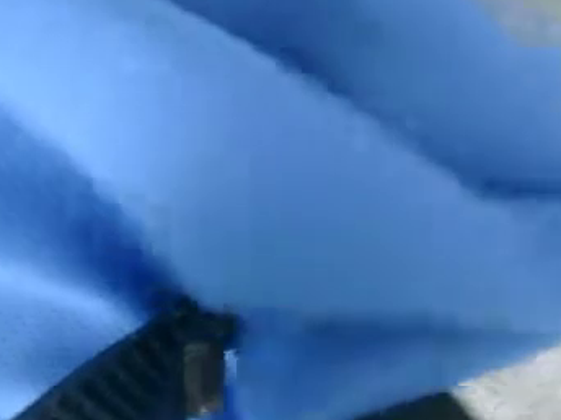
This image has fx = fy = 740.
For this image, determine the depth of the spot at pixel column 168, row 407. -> 10.9 centimetres
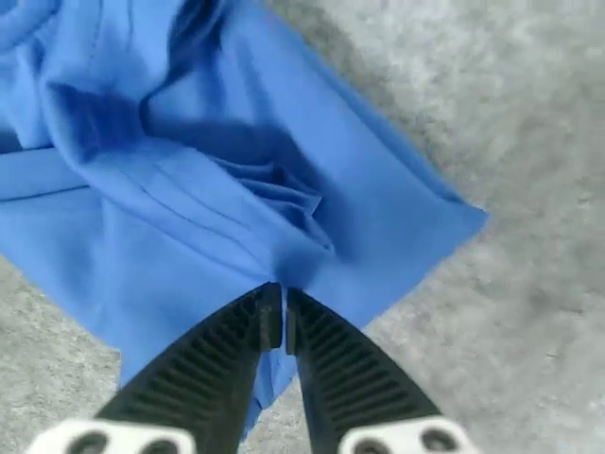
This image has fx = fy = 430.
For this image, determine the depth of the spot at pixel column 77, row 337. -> 20.1 centimetres
